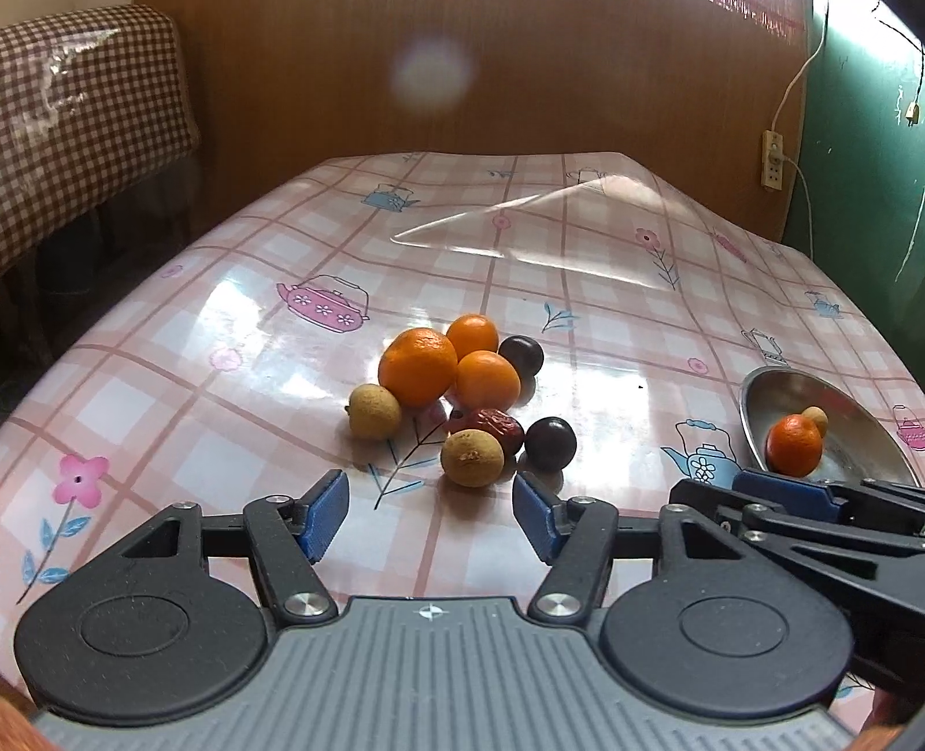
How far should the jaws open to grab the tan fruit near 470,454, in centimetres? Roughly 2.4 centimetres.
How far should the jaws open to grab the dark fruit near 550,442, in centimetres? Roughly 2.2 centimetres.
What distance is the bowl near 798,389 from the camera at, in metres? Roughly 0.210 metres.
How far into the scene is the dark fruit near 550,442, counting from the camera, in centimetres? Roughly 17.4 centimetres.
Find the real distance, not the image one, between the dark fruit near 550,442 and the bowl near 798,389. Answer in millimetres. Roughly 193 millimetres.
